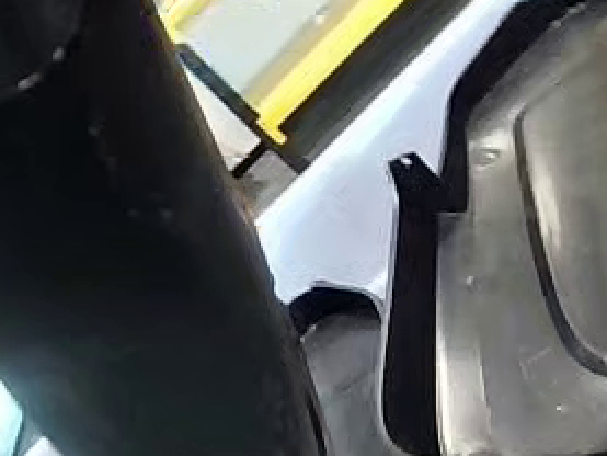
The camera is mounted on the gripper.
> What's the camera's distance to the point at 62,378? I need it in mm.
77 millimeters
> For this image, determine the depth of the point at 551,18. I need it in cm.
33.8 centimeters
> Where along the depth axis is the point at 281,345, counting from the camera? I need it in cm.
9.1 centimeters
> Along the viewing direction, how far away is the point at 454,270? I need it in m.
0.257 meters
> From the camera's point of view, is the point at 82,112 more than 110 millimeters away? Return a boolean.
false
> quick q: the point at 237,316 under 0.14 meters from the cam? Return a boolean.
true
